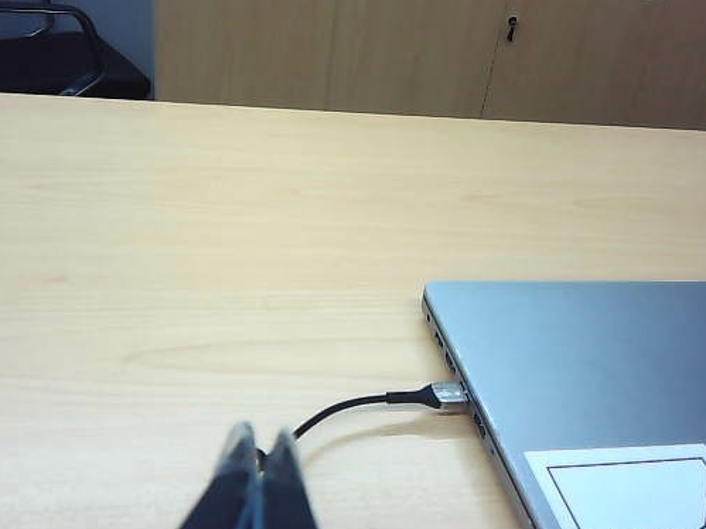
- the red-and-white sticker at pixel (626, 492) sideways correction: Right by 13 centimetres.
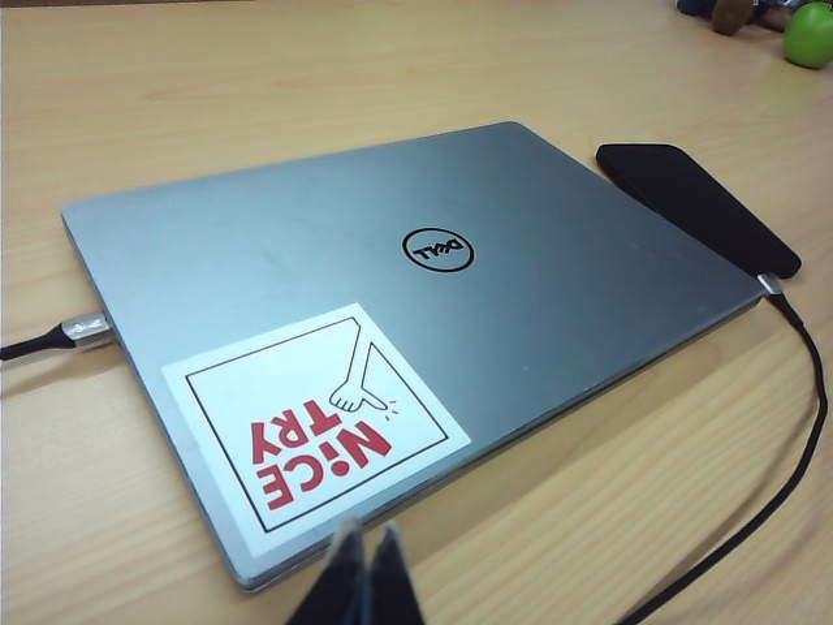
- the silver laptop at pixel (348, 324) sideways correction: Left by 3 centimetres.
